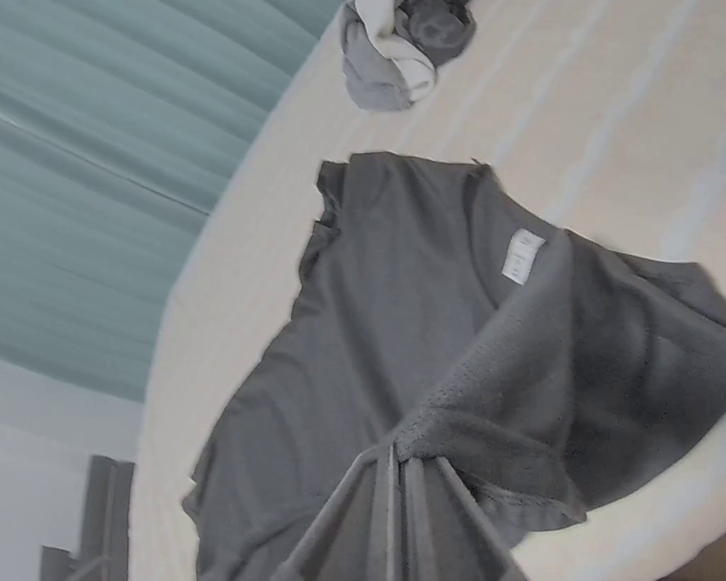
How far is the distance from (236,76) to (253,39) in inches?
6.98

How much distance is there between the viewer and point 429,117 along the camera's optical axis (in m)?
0.359

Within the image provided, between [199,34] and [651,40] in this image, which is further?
[199,34]

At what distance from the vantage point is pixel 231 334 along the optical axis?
24.72 inches

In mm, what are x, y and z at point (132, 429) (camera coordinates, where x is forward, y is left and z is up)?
(2249, 1590, -967)

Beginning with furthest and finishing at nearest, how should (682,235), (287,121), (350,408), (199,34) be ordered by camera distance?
1. (199,34)
2. (287,121)
3. (350,408)
4. (682,235)

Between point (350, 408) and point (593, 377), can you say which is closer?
point (593, 377)

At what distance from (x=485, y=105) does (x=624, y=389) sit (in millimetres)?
261

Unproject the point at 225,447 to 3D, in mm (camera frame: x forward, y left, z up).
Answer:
(464, 185, -211)

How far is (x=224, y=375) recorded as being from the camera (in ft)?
1.914

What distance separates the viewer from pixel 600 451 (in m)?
0.131

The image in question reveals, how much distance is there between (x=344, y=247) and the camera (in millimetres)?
385

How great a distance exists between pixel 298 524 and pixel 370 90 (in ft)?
1.567

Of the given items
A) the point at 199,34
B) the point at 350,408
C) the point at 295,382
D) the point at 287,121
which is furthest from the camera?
the point at 199,34

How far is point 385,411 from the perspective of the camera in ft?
0.852

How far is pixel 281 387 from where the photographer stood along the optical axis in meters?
0.396

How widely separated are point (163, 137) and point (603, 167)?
5.893 ft

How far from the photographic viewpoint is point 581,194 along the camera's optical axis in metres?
0.191

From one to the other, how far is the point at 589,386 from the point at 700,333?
0.052 m

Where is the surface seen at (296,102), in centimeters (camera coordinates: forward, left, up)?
(97.0, 19.8, 53.5)

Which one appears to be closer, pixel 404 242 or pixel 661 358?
pixel 661 358

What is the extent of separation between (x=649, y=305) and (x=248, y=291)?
0.599m

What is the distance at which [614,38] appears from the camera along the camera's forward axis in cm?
19.3
